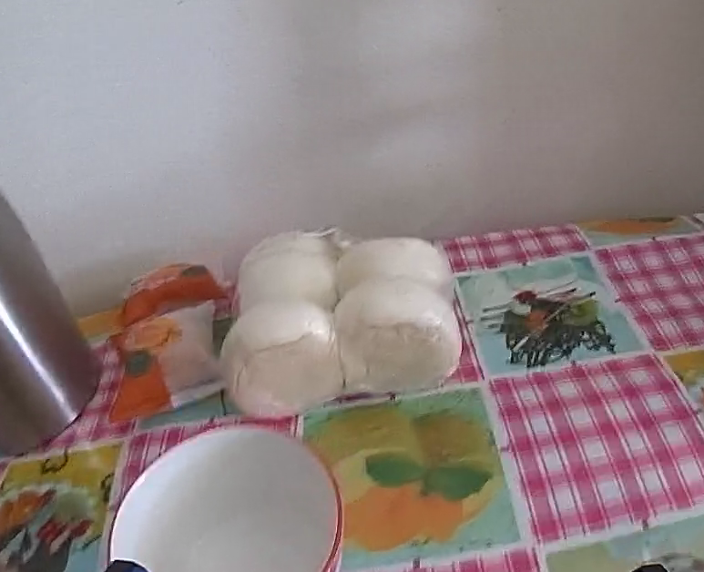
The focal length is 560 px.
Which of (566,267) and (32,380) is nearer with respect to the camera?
(32,380)

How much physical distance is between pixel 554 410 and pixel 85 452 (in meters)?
0.324

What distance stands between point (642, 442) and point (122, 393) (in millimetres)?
335

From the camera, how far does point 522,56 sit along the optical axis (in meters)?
0.450

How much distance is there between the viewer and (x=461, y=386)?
1.155 feet

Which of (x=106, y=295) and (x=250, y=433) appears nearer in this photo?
(x=250, y=433)

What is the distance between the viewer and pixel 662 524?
24.1 centimetres

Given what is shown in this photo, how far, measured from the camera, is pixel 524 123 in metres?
0.481

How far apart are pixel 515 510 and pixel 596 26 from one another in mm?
415

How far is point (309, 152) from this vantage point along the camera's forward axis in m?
0.489

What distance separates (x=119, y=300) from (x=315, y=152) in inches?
9.81

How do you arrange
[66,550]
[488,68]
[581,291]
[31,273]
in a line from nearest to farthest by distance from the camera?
1. [66,550]
2. [31,273]
3. [581,291]
4. [488,68]

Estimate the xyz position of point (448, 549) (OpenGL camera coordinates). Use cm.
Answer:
(4.9, -13.2, -25.7)

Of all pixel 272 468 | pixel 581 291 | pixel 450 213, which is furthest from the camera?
pixel 450 213

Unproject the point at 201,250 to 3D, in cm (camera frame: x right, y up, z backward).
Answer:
(-14.4, 3.8, -52.8)

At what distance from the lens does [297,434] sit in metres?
0.338

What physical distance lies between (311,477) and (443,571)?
0.083 m

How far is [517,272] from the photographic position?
1.458 ft

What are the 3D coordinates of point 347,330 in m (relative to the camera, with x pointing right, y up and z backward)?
(-0.003, -0.025, -0.322)

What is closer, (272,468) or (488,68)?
(272,468)

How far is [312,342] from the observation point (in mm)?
319

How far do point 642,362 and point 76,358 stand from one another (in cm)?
42.0

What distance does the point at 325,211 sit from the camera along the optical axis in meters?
0.518
